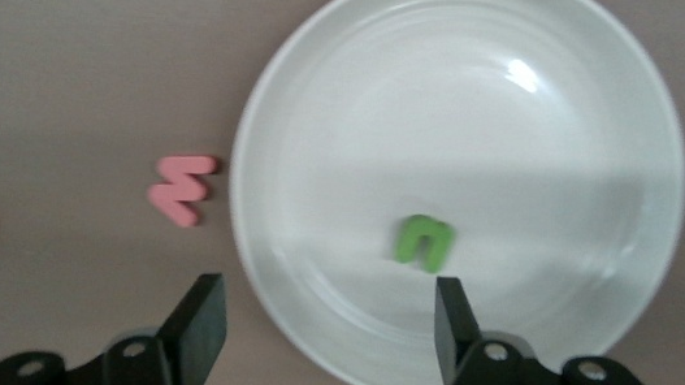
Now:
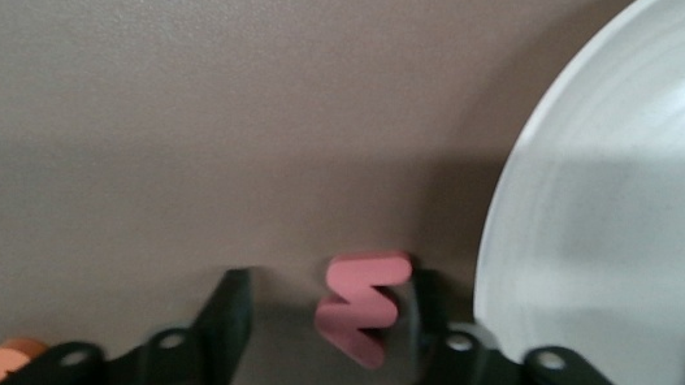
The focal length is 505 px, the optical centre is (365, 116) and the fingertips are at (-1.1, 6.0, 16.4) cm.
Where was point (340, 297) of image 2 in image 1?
[164, 180]
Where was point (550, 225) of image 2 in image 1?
[293, 143]
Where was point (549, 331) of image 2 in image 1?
[295, 209]
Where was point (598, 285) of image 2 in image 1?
[328, 182]
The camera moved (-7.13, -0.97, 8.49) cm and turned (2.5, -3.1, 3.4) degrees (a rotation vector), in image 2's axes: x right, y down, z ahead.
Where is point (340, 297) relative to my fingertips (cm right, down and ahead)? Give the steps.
In image 1: (164, 180)
Lens distortion: small
With the camera's turn undone = (164, 180) rotated by (-2.5, 3.1, -3.4) degrees = (198, 212)
Parallax in x = 198 - 340 = -142 px
Pixels from centre = 198 - 365 = -167 px
Depth = (focal length · move right - pixels from centre · move ahead) / parallax = (505 · (-7.13) - (-167) · 8.49) / (-142) = (-3600.65 - (-1417.83)) / (-142) = -2182.82 / (-142) = 15.4 cm
Right of the camera = (x - centre x) · depth / focal length = (340 - 365) · 15.4 / 505 = -0.8 cm
Down from the camera = (y - centre y) · depth / focal length = (297 - 116) · 15.4 / 505 = 5.5 cm
Offset = (right, down, depth) - fingertips = (-0.8, 5.5, 15.4) - (-1.1, 6.0, 16.4) = (0.3, -0.5, -1.0) cm
Is that point where the fingertips would close? yes
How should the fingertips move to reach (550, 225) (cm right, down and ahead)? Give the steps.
In image 1: (293, 143)
Lens distortion: small
With the camera's turn undone = (293, 143) rotated by (-2.5, 3.1, -3.4) degrees = (323, 168)
Parallax in x = 323 - 550 = -227 px
Pixels from centre = 323 - 365 = -42 px
Depth = (focal length · move right - pixels from centre · move ahead) / parallax = (505 · (-7.13) - (-42) · 8.49) / (-227) = (-3600.65 - (-356.58)) / (-227) = -3244.07 / (-227) = 14.3 cm
Right of the camera = (x - centre x) · depth / focal length = (550 - 365) · 14.3 / 505 = 5.2 cm
Down from the camera = (y - centre y) · depth / focal length = (225 - 116) · 14.3 / 505 = 3.1 cm
Offset = (right, down, depth) - fingertips = (5.2, 3.1, 14.3) - (-1.1, 6.0, 16.4) = (6.3, -2.9, -2.1) cm
Is that point where the fingertips would close? no
